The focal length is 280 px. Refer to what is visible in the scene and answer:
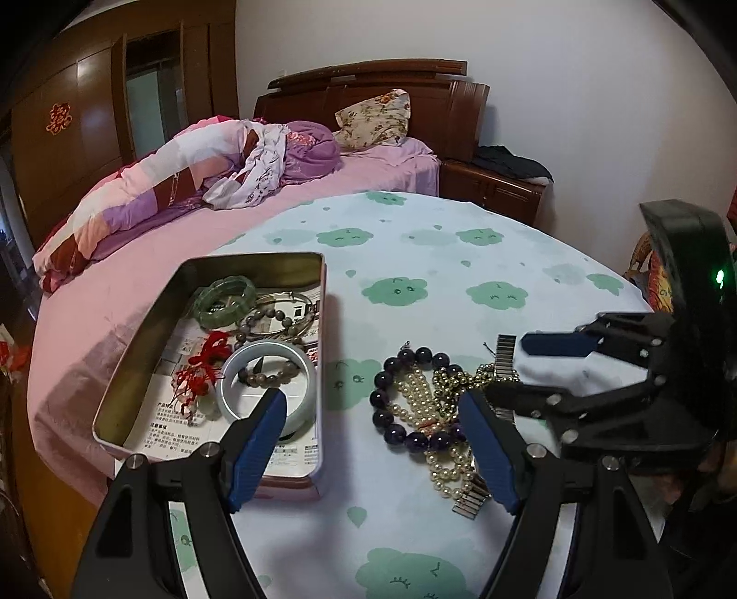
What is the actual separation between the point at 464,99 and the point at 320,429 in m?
1.588

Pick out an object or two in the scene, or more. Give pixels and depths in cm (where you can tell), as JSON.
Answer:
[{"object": "gold bead chain", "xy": [456, 380]}, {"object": "pearl strand", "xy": [417, 396]}, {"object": "green jade bracelet", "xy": [226, 300]}, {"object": "red knotted tassel", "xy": [205, 364], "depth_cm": 18.6}, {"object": "dark purple bead bracelet", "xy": [396, 369]}, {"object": "tin", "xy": [138, 369], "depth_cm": 15.7}]

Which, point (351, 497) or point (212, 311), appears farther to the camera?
point (212, 311)

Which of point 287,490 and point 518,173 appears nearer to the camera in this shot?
point 287,490

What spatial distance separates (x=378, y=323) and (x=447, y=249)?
0.480ft

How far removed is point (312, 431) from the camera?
16.6cm

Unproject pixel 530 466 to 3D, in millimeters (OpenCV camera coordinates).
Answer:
(45, 42, 63)

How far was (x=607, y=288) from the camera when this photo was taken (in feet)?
0.866

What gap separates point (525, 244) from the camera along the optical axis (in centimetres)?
33.7

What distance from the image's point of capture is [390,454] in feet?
0.525

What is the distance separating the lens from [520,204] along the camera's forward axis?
1.092 m

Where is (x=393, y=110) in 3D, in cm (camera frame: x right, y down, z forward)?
(12.0, -110.7, 121.3)

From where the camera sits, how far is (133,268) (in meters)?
0.578

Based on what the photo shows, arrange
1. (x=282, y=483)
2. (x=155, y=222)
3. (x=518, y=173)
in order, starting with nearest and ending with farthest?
(x=282, y=483) < (x=155, y=222) < (x=518, y=173)

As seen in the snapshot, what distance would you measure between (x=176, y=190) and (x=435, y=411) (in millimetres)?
1050

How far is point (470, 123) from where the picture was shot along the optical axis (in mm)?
1130

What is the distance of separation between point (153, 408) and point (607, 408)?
0.917ft

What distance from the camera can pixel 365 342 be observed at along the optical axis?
8.98 inches
